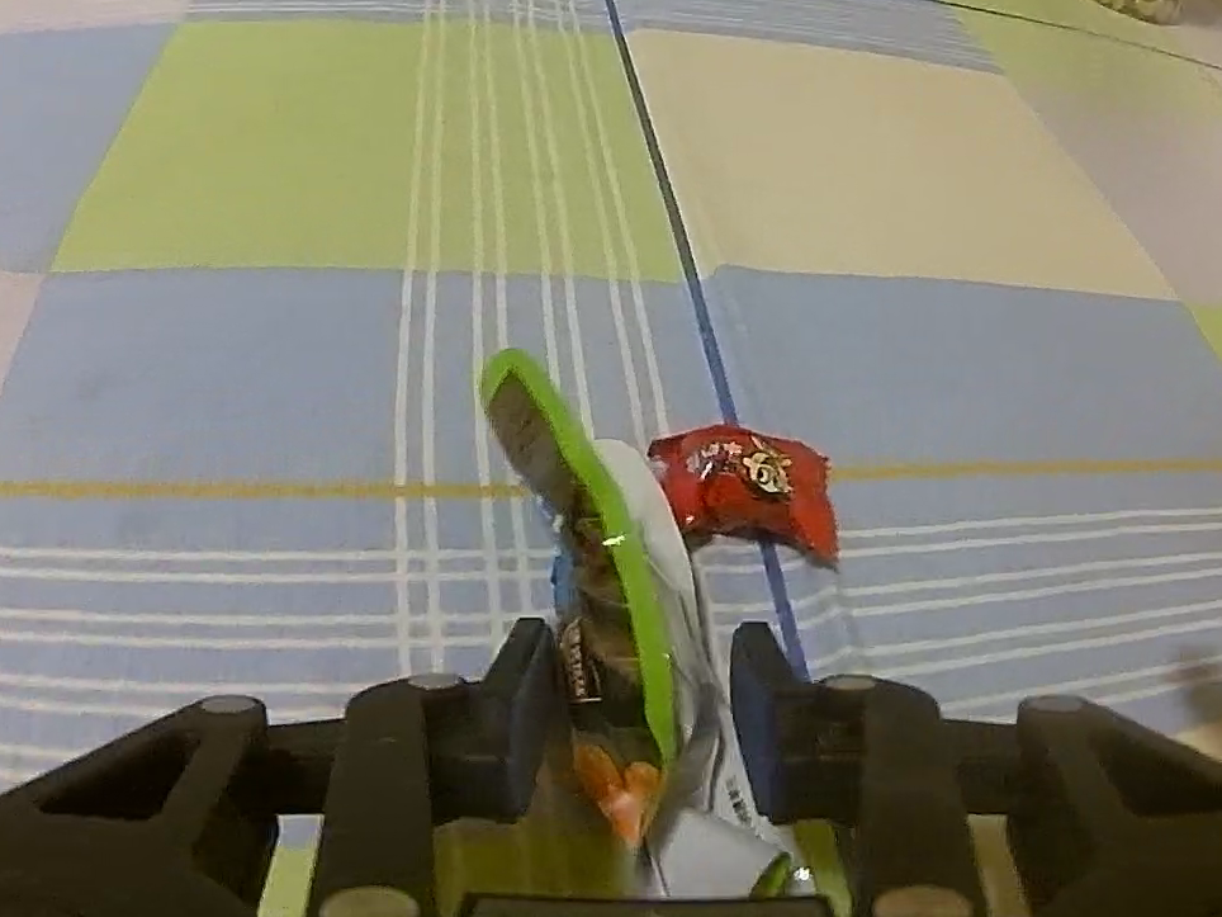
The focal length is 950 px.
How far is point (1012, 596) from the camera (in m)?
0.20
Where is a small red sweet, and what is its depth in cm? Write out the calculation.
Position in the image: (732, 481)
Edge pixels: (737, 532), (756, 433)
Span in pixels = √((756 - 737)² + (532 - 433)²) = 101 px
True span ≈ 2.1 cm
Distance from the camera = focal length × true span / span in pixels = 950 × 2.1 / 101 = 19.8 cm
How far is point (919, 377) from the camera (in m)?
0.24
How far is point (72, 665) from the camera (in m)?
0.15
